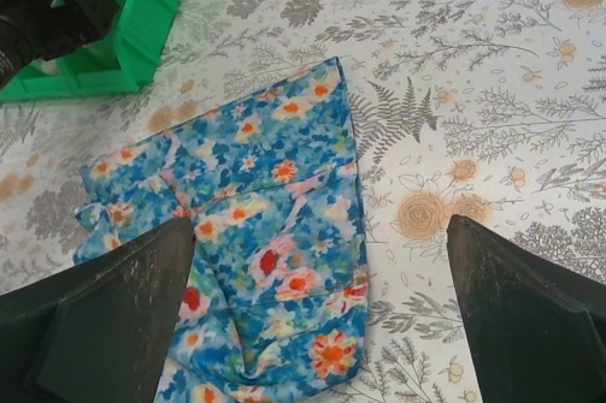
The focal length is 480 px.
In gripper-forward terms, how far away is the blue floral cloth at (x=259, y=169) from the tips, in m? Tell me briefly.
0.237 meters or so.
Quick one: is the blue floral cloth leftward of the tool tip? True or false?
true
